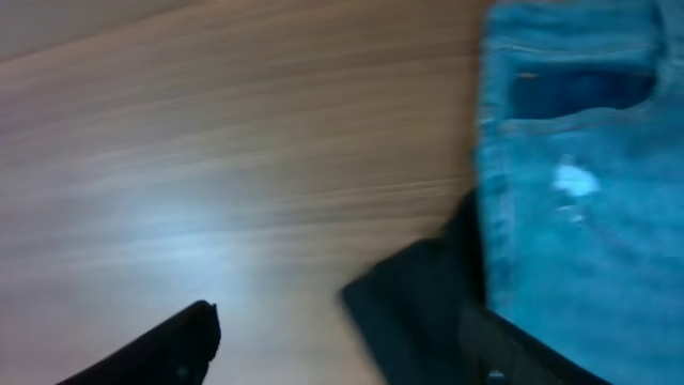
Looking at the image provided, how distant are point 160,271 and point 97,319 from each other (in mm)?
78

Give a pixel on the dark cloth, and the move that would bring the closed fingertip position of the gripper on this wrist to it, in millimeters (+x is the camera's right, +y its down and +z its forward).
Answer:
(416, 294), offset (54, 37, 147)

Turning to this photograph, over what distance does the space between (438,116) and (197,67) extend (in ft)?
0.755

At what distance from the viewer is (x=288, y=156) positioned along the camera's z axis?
29.4 centimetres

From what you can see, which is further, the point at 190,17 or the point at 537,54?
the point at 190,17

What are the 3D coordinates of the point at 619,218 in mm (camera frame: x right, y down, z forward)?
(162, 16, 198)

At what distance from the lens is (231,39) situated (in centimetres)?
32.7

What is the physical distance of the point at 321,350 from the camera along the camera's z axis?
0.262 meters

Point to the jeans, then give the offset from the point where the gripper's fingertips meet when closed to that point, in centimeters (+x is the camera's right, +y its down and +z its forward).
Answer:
[578,183], offset (14.2, -4.0, 10.9)

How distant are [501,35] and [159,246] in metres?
0.326

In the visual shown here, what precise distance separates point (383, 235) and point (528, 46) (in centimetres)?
16.7

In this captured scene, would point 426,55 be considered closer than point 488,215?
No

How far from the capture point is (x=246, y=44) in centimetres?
32.2

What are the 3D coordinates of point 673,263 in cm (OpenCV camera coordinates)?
(18.6, 4.0, 19.1)

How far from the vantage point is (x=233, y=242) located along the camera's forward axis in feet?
0.962

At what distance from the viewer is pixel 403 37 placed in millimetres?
286

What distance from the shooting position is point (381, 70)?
0.286m

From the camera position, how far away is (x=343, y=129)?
286 mm

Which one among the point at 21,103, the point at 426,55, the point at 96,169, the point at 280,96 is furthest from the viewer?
the point at 21,103
